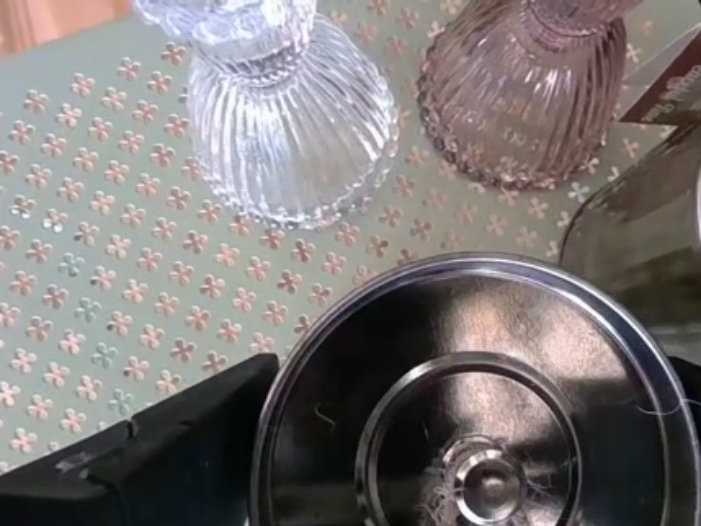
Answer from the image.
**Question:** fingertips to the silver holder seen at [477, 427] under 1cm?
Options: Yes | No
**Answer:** No

